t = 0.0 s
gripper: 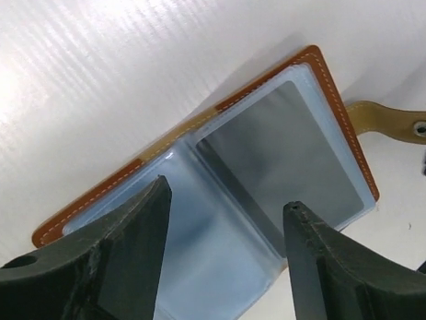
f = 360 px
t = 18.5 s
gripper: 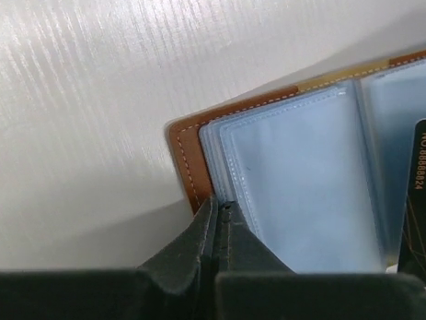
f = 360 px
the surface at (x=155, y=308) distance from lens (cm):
4.4
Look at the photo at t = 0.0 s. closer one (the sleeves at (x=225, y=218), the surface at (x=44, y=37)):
surface at (x=44, y=37)
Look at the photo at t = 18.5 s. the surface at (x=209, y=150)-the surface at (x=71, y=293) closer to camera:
surface at (x=71, y=293)
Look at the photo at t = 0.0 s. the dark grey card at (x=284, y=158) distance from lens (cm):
17.4
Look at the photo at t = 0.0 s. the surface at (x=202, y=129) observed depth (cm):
16.5
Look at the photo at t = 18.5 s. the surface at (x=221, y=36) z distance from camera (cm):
14.3
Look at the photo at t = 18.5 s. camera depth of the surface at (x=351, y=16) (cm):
16.4
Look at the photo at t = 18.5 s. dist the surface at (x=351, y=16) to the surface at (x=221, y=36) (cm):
6.7
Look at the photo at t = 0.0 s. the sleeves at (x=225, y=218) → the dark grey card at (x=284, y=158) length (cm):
4.1
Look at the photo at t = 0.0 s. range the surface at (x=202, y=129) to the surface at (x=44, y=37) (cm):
7.4
